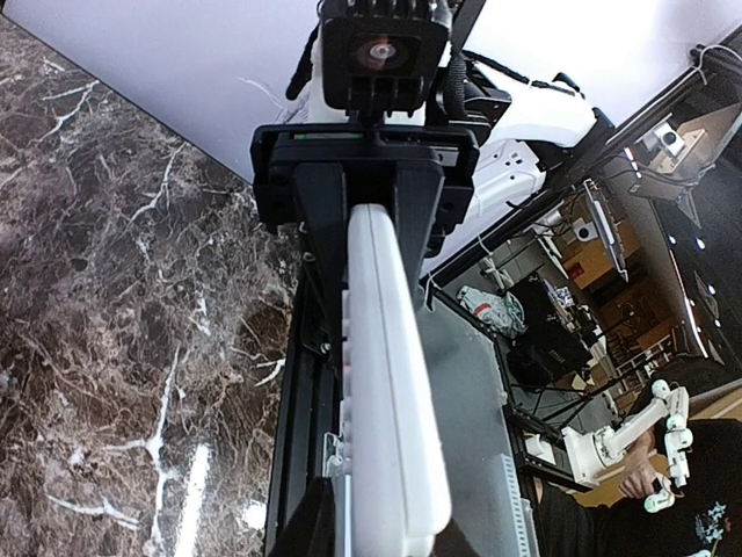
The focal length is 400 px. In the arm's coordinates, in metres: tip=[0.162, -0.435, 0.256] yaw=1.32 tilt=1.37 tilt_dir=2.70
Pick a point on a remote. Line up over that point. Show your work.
Remote: at (388, 383)
Spot straight below the gripper: (135, 549)
Offset right in the image ≈ -0.021 m (measured in the arm's xy plane; from this camera angle, the point appears right of the landing spot)
Offset up in the image ≈ 0.010 m
Image right, in the arm's axes = (cos(yaw), sin(yaw)) = (cos(1.32), sin(1.32)) = (0.248, 0.969)
Image up, in the arm's axes = (-sin(yaw), cos(yaw)) = (-0.969, 0.248)
Move = offset right · image right + offset up · image up = -0.021 · (0.248, 0.969) + 0.010 · (-0.969, 0.248) = (-0.015, -0.018) m
Goal = tip + move = (0.162, -0.435) + (-0.015, -0.018) = (0.147, -0.453) m
Distance to move = √((-0.015)² + (-0.018)²) = 0.023 m
Lined up before the move (within 0.02 m)? 0.023 ≥ 0.02, so no
